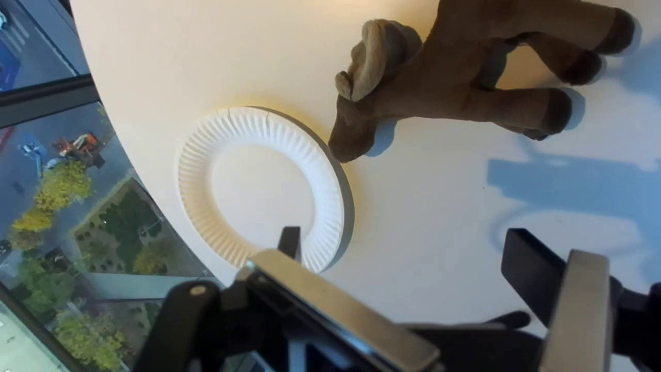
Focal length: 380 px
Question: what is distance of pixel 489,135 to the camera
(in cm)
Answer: 33.0 cm

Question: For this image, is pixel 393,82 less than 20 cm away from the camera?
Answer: Nope

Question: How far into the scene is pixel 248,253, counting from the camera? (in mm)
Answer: 505 mm

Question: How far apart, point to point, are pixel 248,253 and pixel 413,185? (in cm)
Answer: 24.7 cm

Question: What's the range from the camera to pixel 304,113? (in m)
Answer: 0.389 m

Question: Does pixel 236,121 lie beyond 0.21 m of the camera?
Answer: Yep

